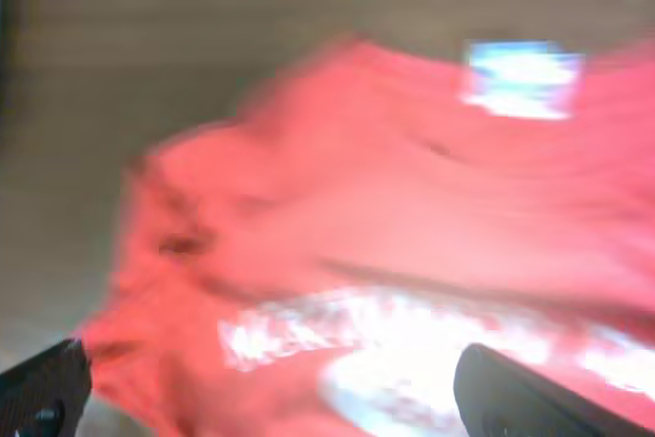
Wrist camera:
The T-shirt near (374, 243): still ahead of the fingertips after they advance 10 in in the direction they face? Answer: No
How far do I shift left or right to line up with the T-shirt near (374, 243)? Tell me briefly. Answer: Roughly 2.6 in right for the T-shirt near (374, 243).
